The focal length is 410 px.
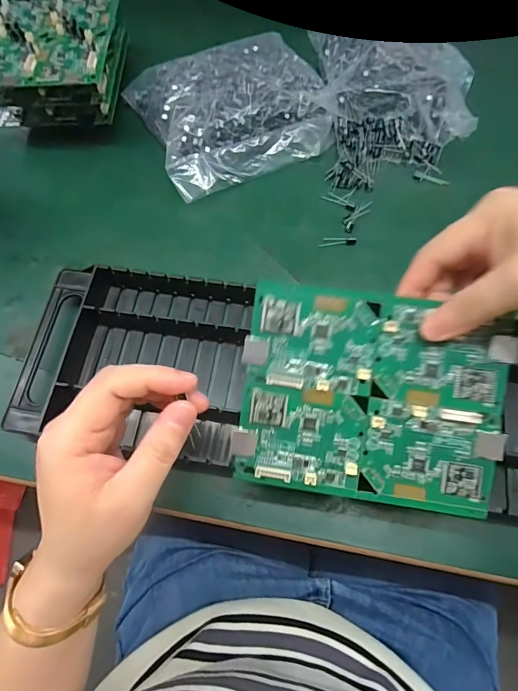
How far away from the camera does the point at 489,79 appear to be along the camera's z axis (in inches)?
34.27

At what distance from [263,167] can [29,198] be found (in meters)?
0.23

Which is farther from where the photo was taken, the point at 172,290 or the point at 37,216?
the point at 37,216

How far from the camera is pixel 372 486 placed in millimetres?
232

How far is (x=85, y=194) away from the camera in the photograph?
1.306 feet

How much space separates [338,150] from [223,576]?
422 mm

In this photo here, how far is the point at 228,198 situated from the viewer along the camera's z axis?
387 mm

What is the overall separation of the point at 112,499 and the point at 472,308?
193 millimetres

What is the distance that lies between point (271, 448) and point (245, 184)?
0.26m

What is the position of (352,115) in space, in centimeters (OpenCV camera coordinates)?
(9.1, -22.4, 39.7)

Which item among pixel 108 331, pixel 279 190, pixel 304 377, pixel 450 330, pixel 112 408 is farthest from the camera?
pixel 279 190

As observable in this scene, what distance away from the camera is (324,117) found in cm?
38.7

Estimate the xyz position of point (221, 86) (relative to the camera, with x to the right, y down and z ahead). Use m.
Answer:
(-0.034, -0.236, 0.370)

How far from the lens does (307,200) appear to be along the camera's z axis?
14.92 inches

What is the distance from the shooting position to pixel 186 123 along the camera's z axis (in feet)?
1.22

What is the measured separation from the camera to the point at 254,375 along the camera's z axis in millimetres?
239

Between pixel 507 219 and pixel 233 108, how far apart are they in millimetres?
268

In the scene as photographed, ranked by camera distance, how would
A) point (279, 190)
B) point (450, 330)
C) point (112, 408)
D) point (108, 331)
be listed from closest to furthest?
point (112, 408), point (450, 330), point (108, 331), point (279, 190)

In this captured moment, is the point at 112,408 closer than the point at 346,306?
Yes

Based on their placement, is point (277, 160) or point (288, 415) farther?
point (277, 160)

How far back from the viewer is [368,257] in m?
0.36

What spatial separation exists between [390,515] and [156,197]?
340 mm

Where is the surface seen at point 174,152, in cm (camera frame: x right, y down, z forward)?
(-7.6, -17.4, 36.7)
